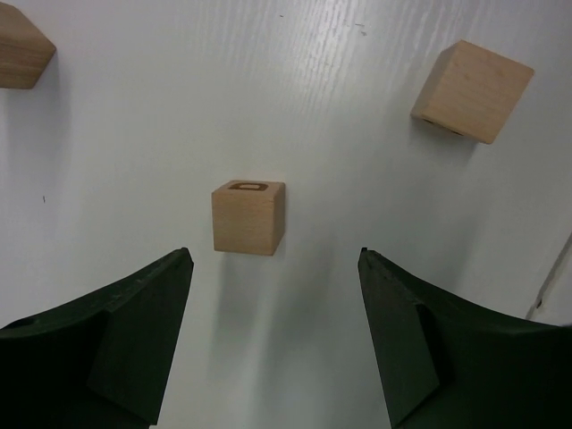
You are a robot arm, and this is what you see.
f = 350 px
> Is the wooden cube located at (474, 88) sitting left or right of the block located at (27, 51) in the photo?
Right.
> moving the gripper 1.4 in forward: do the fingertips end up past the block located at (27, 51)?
No.
